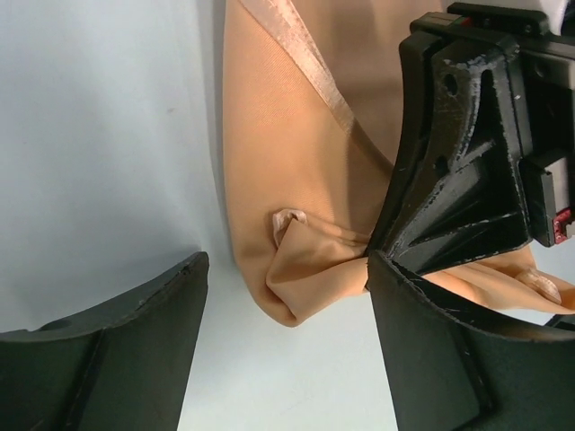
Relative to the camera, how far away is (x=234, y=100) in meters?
0.152

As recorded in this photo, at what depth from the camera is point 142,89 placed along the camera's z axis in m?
0.136

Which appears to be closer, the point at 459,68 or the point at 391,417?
the point at 459,68

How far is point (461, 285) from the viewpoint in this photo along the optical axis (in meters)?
0.228

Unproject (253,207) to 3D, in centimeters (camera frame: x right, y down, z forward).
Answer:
(-1.7, -0.5, 16.4)

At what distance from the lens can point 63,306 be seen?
127 millimetres

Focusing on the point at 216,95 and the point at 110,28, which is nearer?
the point at 110,28

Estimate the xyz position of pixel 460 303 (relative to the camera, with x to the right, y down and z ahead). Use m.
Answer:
(0.044, 0.022, 0.090)

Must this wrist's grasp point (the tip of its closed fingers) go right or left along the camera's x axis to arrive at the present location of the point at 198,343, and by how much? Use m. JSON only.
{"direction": "left", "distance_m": 0.039}

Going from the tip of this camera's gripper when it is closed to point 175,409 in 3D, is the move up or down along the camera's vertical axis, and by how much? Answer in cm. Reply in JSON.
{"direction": "down", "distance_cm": 4.3}

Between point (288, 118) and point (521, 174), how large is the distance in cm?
10.5

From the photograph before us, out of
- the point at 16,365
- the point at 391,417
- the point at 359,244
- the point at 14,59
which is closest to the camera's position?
the point at 16,365

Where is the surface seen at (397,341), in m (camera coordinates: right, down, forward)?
(0.034, 0.039, 0.110)

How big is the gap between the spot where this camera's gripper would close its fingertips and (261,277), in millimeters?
24

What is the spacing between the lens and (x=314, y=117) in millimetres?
178

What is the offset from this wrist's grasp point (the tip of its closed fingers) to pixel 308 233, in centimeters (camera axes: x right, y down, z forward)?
(1.1, -1.0, 2.6)

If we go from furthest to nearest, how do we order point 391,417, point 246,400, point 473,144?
point 391,417 > point 246,400 > point 473,144

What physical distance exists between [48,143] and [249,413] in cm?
14.8

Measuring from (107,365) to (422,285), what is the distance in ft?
0.277

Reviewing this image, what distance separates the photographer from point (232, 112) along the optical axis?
0.152 metres

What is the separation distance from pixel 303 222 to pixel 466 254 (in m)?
0.086

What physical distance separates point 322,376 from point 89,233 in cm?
14.3

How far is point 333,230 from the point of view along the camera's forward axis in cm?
18.7

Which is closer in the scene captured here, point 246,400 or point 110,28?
point 110,28

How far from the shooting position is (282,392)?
0.603 ft

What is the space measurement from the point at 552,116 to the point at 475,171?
35 millimetres

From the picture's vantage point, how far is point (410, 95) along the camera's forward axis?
15.7 centimetres
